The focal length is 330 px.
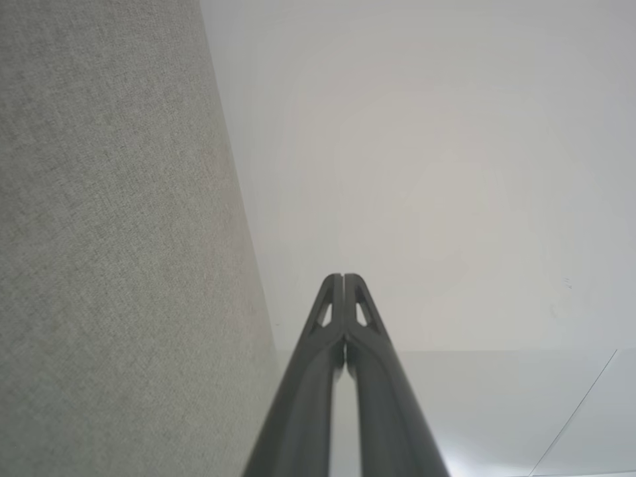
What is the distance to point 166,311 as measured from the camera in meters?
0.241

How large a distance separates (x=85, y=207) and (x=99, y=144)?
0.119 ft

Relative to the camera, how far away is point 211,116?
1.074 ft

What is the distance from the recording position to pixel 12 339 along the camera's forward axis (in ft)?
0.467

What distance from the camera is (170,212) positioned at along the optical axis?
9.81 inches

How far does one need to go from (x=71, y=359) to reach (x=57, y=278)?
0.135ft

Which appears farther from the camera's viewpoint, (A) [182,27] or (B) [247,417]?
(B) [247,417]

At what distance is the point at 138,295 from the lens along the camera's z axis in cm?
21.5

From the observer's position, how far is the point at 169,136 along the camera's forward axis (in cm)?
25.1

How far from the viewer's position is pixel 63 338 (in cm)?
16.5

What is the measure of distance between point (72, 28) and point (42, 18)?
0.017m

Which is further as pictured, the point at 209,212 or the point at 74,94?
the point at 209,212

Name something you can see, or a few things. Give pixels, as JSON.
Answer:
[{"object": "pale wall", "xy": [488, 165]}]

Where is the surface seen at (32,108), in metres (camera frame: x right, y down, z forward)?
(-0.125, -0.057, 0.148)

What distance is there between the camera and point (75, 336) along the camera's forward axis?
0.562ft

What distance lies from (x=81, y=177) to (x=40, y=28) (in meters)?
0.069

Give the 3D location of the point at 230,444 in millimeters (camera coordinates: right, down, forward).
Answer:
(-88, 209, 343)

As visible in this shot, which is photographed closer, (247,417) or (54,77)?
(54,77)
